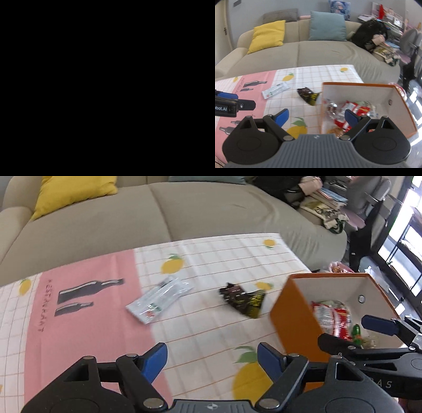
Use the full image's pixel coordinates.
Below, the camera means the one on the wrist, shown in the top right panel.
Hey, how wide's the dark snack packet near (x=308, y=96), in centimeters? 5.5 cm
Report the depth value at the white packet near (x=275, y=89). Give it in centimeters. 43.4 cm
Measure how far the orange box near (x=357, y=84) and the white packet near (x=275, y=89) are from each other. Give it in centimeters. 35.6 cm
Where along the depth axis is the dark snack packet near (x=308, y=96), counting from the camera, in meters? 0.392 m
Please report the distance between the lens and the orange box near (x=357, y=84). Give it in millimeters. 304 mm
